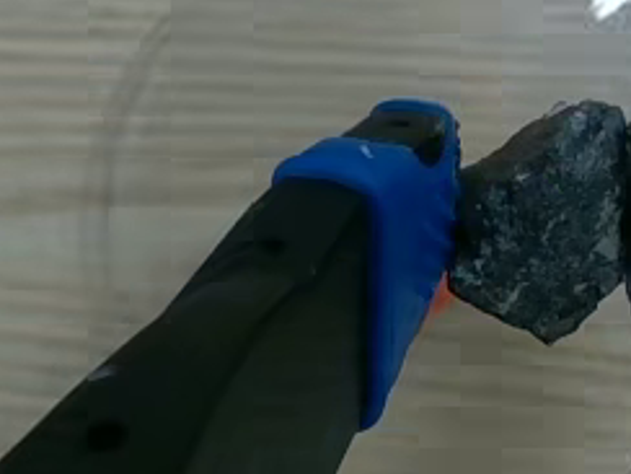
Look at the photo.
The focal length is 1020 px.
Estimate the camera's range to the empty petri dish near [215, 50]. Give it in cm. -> 15.2
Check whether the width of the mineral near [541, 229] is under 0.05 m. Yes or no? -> yes
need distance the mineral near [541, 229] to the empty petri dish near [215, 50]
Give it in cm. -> 5.5
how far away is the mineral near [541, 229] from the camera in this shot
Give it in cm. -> 13.9
